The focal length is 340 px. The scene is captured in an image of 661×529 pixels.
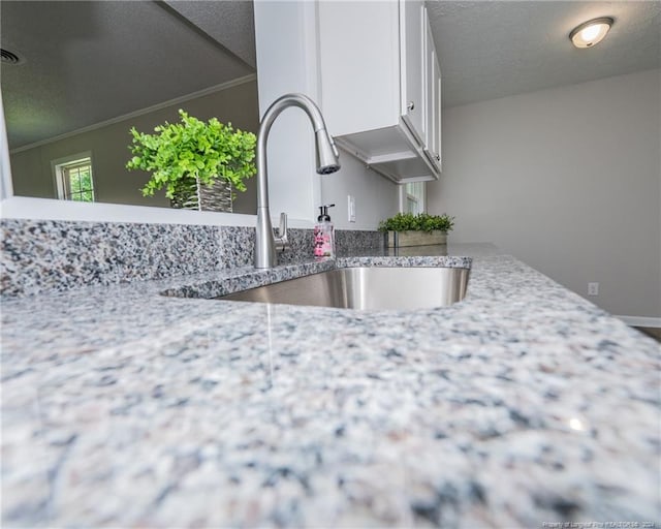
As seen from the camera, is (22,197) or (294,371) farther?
(22,197)

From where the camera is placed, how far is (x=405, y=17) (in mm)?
1352

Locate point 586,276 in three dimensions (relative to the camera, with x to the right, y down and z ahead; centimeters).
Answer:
(248, 12, 333)

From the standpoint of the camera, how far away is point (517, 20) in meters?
2.21

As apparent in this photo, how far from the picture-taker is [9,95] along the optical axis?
11.0ft

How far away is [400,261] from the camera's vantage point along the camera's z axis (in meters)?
1.12

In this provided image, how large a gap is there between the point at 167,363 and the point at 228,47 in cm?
245

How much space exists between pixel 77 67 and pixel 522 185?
4252 mm

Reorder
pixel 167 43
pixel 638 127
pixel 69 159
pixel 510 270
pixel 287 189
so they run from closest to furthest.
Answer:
1. pixel 510 270
2. pixel 287 189
3. pixel 167 43
4. pixel 638 127
5. pixel 69 159

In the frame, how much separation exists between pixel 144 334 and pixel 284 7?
1.47 m

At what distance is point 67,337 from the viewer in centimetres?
29

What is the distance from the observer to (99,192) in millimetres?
4070

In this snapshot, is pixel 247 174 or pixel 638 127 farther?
pixel 638 127

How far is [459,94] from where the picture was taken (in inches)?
132

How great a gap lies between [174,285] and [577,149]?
3.95 meters

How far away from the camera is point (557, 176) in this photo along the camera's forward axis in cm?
338

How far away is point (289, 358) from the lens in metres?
0.22

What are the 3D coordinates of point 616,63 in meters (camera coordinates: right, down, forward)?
(2.38, -1.68, 2.87)

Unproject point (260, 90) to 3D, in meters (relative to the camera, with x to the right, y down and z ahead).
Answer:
(-0.28, -0.71, 1.39)

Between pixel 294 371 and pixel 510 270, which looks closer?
pixel 294 371

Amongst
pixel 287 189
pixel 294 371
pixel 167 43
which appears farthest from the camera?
pixel 167 43

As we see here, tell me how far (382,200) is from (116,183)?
10.7 feet

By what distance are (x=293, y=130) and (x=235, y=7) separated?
0.99 metres
